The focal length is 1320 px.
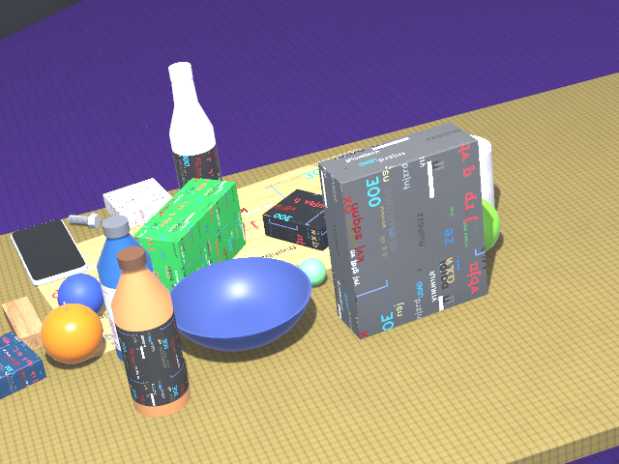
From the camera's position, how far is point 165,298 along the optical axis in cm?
141.2

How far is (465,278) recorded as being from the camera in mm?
1572

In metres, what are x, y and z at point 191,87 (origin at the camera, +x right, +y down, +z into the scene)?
(-0.156, -0.191, 1.738)

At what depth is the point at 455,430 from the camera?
1.38 metres

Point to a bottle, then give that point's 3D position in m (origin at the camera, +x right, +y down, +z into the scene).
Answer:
[191,130], at (-0.157, -0.134, 1.751)

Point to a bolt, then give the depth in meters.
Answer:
[84, 219], 1.864 meters

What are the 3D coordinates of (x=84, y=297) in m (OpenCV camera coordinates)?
(-0.276, 0.080, 1.619)

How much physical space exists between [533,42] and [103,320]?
2901 millimetres

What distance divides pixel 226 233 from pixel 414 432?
44.9cm

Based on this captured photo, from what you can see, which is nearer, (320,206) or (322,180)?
(322,180)

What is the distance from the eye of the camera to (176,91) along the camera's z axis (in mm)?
1737

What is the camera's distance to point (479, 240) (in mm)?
1555

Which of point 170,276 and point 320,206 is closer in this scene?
point 170,276

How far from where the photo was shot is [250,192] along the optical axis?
1900 millimetres

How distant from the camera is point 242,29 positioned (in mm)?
4696

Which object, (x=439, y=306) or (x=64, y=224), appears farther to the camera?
(x=64, y=224)

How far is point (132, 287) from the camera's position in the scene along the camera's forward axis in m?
1.39

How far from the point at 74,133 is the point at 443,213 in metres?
2.72

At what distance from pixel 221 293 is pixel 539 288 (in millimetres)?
389
